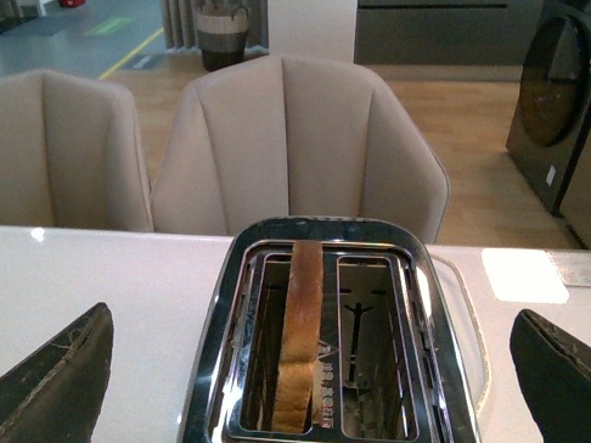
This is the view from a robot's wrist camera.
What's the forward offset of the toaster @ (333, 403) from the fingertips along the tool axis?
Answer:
Projected onto the approach axis, the distance from the fingertips to the toaster @ (333, 403) comes to 9.2 cm.
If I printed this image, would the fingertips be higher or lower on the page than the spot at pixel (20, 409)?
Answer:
In the image, the fingertips appear higher than the spot at pixel (20, 409).
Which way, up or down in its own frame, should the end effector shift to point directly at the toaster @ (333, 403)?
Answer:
In the gripper frame, the vertical direction toward the toaster @ (333, 403) is down.
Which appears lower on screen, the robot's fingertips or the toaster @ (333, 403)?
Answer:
The toaster @ (333, 403) is lower in the shot.
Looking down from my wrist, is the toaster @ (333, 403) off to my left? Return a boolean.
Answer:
False
